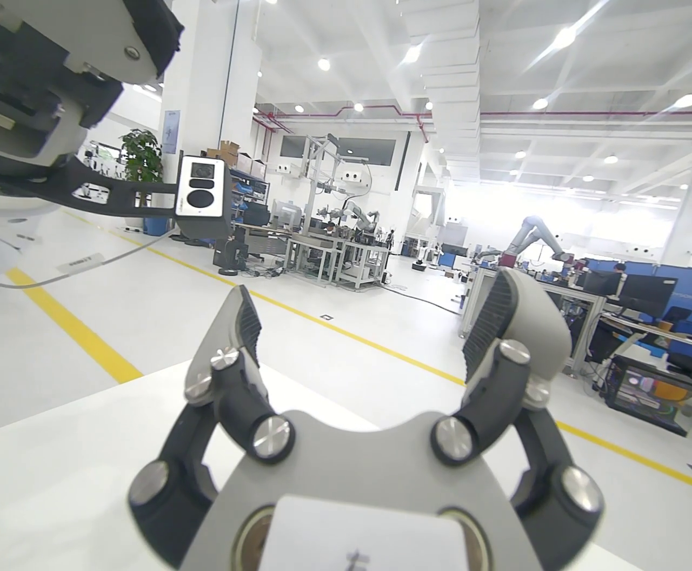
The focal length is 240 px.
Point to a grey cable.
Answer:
(81, 263)

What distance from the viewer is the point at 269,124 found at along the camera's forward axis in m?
6.62

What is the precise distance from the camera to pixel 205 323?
1.99m

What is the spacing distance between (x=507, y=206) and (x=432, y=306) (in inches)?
159.73

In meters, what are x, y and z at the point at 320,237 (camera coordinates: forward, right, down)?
(3.974, -0.753, -0.486)

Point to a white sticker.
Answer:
(367, 532)

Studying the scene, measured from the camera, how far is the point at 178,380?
1.506 ft

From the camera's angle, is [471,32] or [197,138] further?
[197,138]

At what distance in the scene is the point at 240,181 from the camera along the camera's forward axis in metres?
3.97

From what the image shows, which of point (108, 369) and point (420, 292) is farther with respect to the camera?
point (420, 292)

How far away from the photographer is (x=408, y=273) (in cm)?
597.1

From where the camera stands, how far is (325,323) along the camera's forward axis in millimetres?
2449

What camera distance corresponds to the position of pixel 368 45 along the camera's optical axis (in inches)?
158.31

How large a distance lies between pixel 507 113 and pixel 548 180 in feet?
7.61

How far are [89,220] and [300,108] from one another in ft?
16.67

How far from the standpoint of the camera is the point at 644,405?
6.604 feet

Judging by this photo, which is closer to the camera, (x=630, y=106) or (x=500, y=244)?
(x=630, y=106)

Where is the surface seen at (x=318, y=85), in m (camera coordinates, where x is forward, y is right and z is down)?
(5.342, -1.079, -4.045)

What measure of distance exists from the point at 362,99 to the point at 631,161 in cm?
580.5
